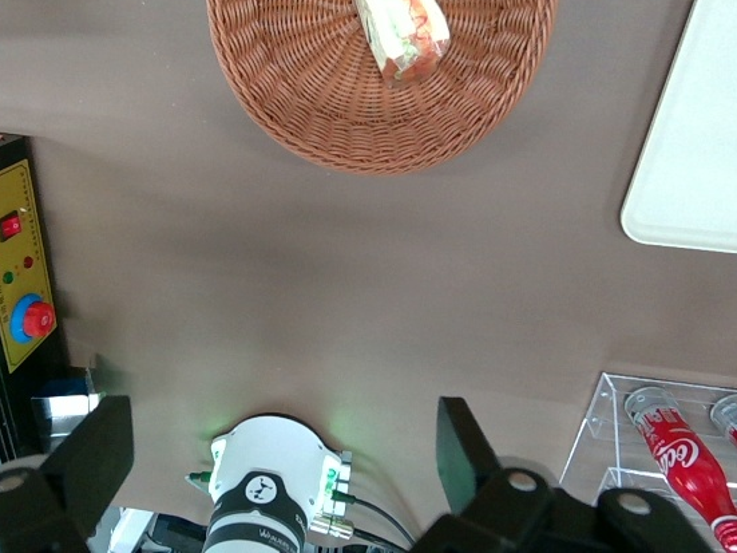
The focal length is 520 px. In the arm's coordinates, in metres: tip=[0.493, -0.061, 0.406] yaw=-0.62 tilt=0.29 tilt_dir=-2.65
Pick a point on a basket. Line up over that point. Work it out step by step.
Basket: at (298, 64)
Spot straight below the gripper: (362, 130)
Error right in the image ≈ -0.062 m
Error up in the image ≈ 0.061 m
Image right, in the arm's axes = (cos(yaw), sin(yaw)) = (cos(-0.62), sin(-0.62)) = (0.814, -0.581)
Image up, in the arm's axes = (-sin(yaw), cos(yaw)) = (0.581, 0.814)
Move = error right × image right + error up × image up = -0.062 × (0.814, -0.581) + 0.061 × (0.581, 0.814) = (-0.015, 0.086) m
New position = tip + move = (0.493, -0.061) + (-0.015, 0.086) = (0.478, 0.025) m
Length of the move = √((-0.015)² + 0.086²) = 0.087 m
Lined up before the move (within 0.02 m)? 0.087 ≥ 0.02, so no
